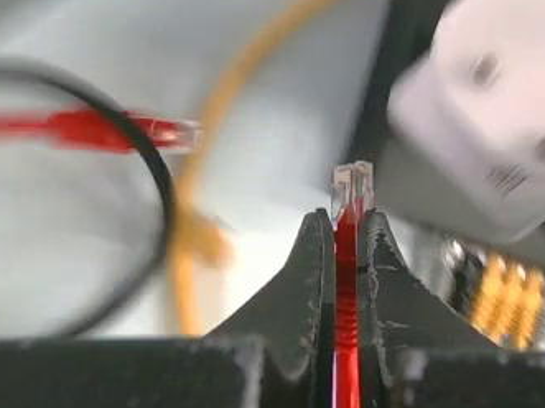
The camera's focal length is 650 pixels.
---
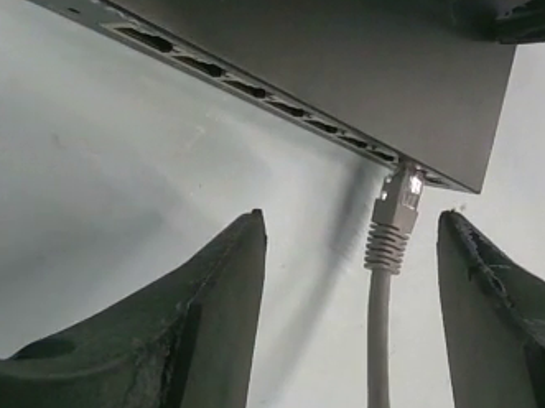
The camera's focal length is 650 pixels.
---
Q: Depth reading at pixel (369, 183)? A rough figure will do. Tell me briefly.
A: 9 inches or so.
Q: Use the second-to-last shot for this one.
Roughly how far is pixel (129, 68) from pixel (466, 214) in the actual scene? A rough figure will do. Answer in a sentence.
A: The distance is about 6 inches.
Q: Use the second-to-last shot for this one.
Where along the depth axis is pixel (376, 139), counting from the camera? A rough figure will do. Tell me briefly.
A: About 10 inches from the camera.
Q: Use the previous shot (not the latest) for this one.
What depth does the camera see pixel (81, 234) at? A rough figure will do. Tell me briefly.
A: 9 inches or so.
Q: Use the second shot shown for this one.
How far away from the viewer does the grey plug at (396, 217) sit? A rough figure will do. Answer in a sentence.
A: It's 8 inches away.
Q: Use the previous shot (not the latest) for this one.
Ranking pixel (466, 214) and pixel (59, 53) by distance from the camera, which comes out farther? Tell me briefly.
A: Probably pixel (466, 214).
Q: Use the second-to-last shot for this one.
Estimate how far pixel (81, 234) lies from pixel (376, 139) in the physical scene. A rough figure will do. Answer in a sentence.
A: It comes to 4 inches.
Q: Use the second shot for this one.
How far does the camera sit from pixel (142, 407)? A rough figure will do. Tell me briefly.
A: Around 3 inches.
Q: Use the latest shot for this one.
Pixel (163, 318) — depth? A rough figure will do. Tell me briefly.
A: 4 inches from the camera.
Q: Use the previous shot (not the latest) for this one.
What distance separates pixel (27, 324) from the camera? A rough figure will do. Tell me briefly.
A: Roughly 8 inches from the viewpoint.
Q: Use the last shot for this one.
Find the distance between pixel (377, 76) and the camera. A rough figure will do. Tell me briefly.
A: Around 7 inches.
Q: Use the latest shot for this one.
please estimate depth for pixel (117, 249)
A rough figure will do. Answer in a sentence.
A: It's 6 inches away.
